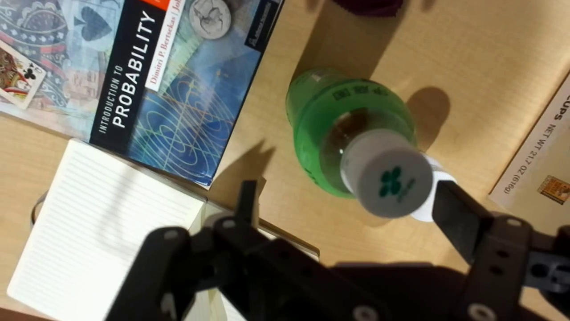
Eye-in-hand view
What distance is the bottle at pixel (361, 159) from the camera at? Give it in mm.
~124 mm

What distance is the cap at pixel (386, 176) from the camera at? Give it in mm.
~120 mm

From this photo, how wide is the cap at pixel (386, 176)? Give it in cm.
~3.7 cm

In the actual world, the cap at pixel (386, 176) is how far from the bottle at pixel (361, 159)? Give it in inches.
~0.4 in

